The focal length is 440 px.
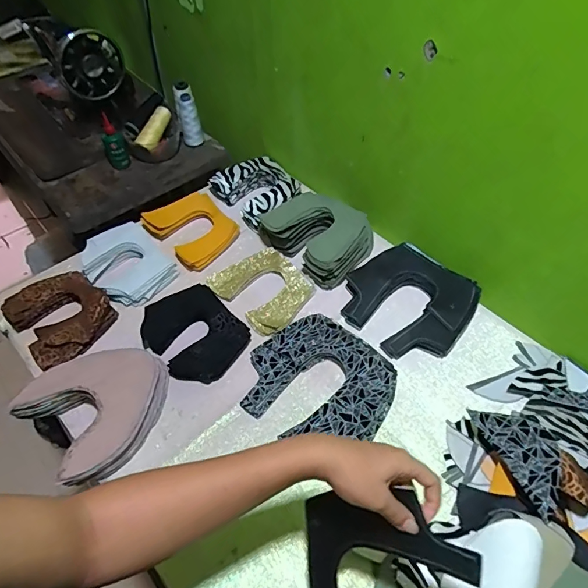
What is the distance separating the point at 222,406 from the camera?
0.624 m

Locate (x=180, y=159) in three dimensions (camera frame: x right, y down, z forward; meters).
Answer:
(-0.262, -0.308, 1.007)

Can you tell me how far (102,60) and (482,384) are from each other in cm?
102.3

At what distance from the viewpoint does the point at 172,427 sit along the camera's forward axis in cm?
61.2

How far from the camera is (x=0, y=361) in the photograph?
157.3 centimetres

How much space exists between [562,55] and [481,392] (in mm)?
446

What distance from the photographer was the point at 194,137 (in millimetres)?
1045

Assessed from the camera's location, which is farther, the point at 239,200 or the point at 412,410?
the point at 239,200

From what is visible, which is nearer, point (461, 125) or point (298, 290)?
point (461, 125)

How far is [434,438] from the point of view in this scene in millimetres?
590

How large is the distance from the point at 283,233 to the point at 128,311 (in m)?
0.306

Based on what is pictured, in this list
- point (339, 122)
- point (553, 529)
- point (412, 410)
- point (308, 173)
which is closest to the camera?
point (553, 529)

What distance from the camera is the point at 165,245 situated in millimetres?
820

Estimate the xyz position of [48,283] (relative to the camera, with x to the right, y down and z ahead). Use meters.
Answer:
(-0.411, -0.018, 0.733)

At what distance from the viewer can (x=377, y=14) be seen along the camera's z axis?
2.020 feet

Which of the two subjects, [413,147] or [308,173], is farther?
[308,173]

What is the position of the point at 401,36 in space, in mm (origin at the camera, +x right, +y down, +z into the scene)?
(145, -349, 593)

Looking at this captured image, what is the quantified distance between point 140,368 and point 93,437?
0.336 ft

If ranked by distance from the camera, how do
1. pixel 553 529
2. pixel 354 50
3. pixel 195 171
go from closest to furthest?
pixel 553 529 < pixel 354 50 < pixel 195 171

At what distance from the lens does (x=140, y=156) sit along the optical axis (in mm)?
1007

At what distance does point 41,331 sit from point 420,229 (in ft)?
2.141

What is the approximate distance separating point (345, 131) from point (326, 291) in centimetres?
28.1

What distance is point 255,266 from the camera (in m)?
0.780
